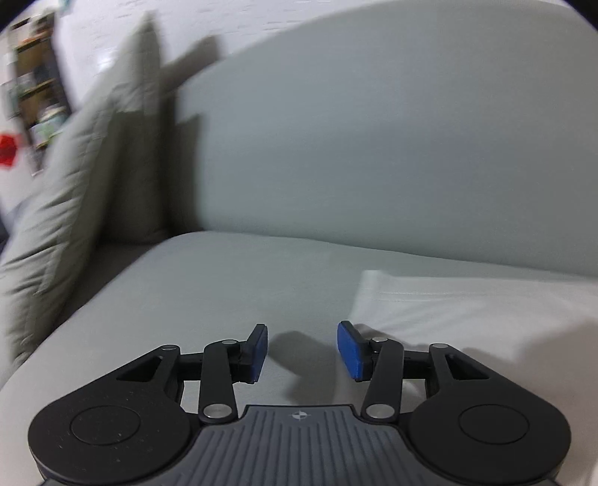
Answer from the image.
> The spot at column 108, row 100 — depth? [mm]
Depth: 284mm.
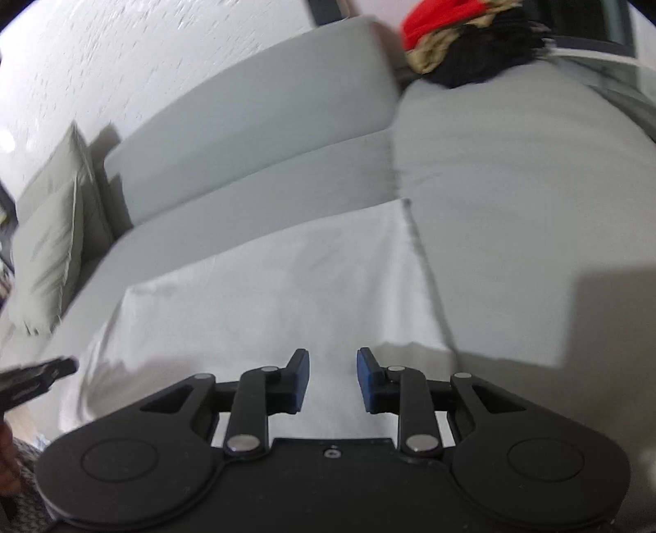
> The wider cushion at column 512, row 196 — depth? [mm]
Depth: 180mm.
